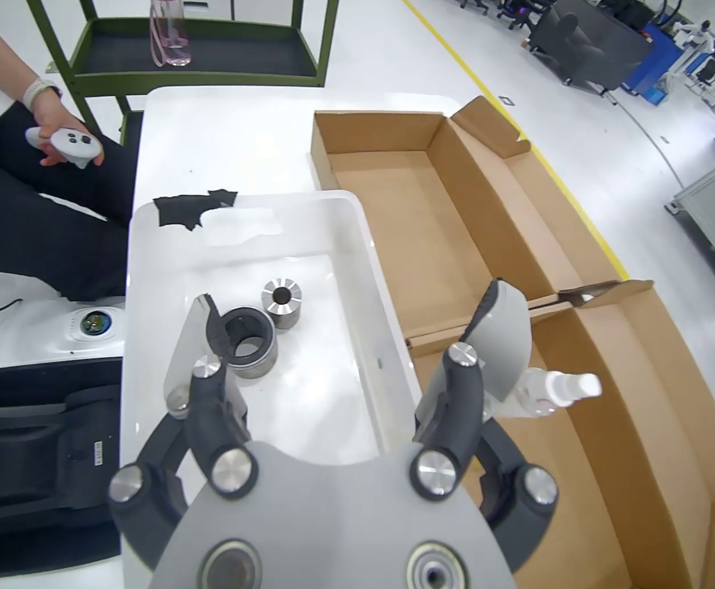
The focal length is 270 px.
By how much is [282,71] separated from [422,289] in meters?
0.858

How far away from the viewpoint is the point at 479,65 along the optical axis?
2.111 m

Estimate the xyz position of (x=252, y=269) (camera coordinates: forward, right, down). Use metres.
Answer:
(0.313, -0.125, -0.029)

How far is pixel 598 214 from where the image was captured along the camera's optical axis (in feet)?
5.102

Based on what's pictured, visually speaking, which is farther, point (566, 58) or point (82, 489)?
point (566, 58)

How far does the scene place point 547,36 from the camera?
7.898ft

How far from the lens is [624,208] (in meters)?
1.661

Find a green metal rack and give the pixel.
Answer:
(196, 81)

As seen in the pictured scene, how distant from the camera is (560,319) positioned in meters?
0.319

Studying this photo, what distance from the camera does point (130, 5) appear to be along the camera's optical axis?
4.516 ft

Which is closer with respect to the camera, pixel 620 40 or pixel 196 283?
pixel 196 283

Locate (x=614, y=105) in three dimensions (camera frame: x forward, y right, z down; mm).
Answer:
(2512, 2615, -1913)

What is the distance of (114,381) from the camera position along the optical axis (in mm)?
504

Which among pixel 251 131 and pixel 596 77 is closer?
pixel 251 131

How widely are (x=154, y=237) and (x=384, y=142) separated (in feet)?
1.145

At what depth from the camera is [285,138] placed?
0.413 metres

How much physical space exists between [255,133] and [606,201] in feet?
7.038

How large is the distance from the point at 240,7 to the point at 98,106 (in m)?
0.918
